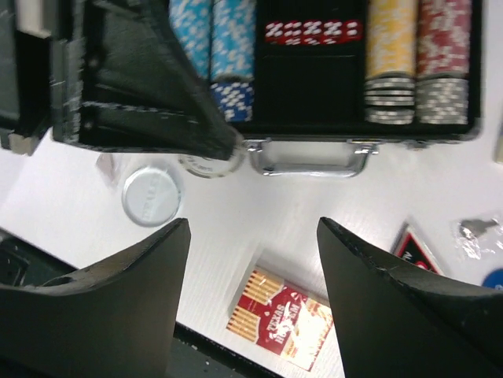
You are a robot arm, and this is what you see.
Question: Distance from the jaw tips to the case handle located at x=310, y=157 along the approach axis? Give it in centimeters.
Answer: Approximately 14.1 centimeters.

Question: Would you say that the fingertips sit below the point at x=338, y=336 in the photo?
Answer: No.

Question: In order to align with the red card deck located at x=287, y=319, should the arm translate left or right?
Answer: Right.

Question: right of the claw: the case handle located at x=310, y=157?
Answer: Yes.

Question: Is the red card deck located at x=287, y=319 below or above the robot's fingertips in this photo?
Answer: Below.

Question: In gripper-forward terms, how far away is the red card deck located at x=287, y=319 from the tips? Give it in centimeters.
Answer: Approximately 0.8 centimeters.

